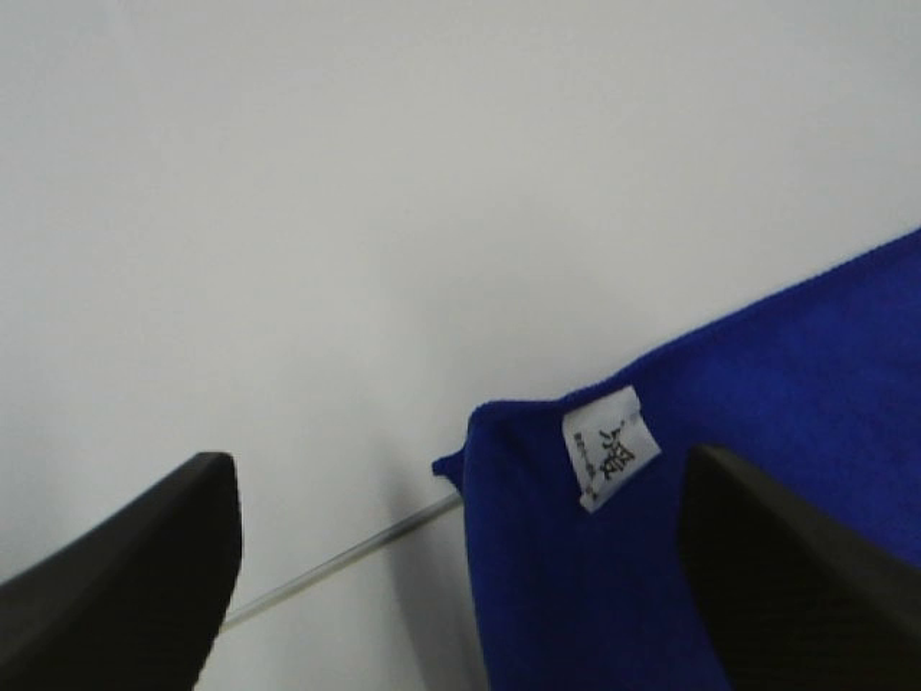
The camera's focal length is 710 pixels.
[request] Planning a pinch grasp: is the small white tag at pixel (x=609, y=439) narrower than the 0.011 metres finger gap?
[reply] No
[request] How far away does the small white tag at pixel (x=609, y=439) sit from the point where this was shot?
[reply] 20.9 centimetres
